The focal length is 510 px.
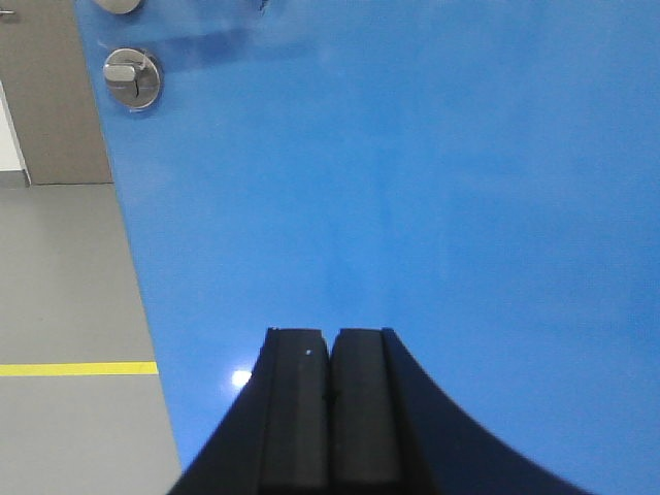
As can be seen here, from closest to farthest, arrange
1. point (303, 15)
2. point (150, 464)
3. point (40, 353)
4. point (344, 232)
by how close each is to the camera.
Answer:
point (303, 15)
point (344, 232)
point (150, 464)
point (40, 353)

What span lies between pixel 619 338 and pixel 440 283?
7.92 inches

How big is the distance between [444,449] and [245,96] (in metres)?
0.428

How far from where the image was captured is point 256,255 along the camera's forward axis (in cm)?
53.4

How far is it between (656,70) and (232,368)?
1.706 feet

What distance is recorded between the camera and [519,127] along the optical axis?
46.0 centimetres

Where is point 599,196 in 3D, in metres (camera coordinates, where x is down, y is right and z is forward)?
(-0.033, 0.254, 0.483)

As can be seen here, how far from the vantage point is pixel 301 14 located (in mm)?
429

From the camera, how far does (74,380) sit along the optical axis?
151.1 cm

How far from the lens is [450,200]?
0.493 meters

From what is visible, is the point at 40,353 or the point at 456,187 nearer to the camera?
the point at 456,187

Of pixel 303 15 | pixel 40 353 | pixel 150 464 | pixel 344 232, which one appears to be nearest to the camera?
pixel 303 15

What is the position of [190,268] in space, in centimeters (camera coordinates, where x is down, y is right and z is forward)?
(4.0, -15.0, 54.9)

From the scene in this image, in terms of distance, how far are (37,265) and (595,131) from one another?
7.496 feet

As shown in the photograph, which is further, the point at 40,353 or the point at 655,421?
the point at 40,353

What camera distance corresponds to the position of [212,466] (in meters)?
0.074

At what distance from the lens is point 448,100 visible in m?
0.452

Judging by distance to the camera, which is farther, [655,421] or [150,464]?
[150,464]

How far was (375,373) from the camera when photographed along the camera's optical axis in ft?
0.322

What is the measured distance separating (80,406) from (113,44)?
1.257 metres

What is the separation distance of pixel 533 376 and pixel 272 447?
56.3 cm

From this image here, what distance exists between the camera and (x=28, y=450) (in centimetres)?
127.6

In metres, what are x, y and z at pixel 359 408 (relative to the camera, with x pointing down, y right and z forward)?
(0.031, 0.005, 0.090)
